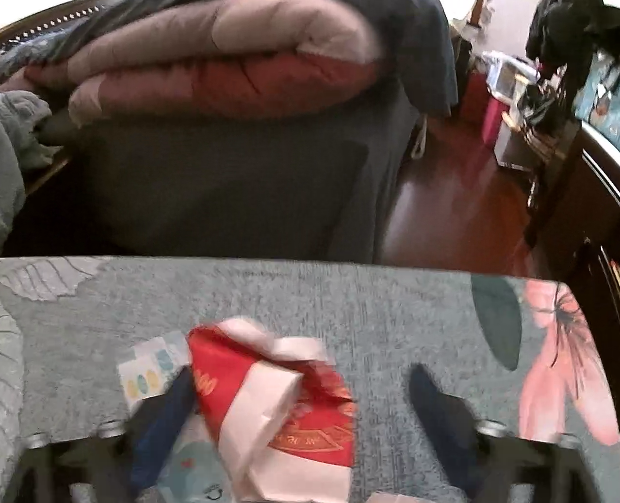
| distance from camera to the red-and-white wrapper located at (285,404) | 90 mm |
| the spot at (194,80) depth value | 307 mm |
| the spot at (212,465) camera range | 90 mm |
| sensor-to-spot at (248,308) distance | 159 mm |
| depth to the spot at (75,131) | 423 mm |
| farther from lens, the spot at (95,190) or the spot at (534,136) | the spot at (534,136) |
